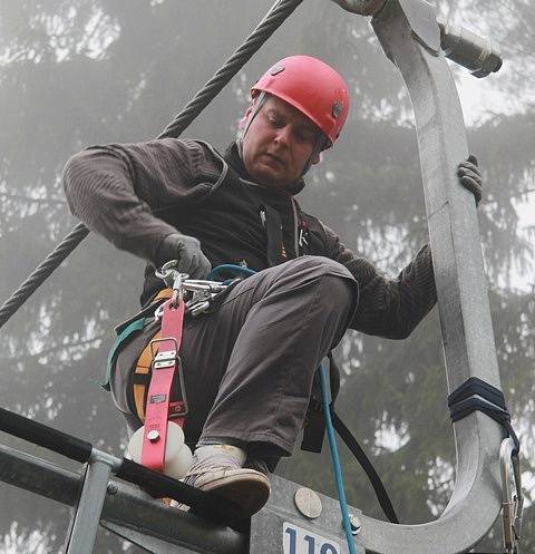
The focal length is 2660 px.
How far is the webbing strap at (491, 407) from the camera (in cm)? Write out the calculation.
Edge pixels: (447, 405), (519, 442)
True size ~ 17.1 cm
Size in the image = sqrt((519 - 447)**2 + (442 - 405)**2) = 81 px
Distance from the camera = focal length * true size / size in the image = 2660 * 17.1 / 81 = 561.6 cm
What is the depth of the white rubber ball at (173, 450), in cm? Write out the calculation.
Edge pixels: (130, 438), (191, 464)
True size ~ 11.6 cm
Size in the image = sqrt((191 - 130)**2 + (464 - 438)**2) = 66 px
Distance from the camera = focal length * true size / size in the image = 2660 * 11.6 / 66 = 467.5 cm
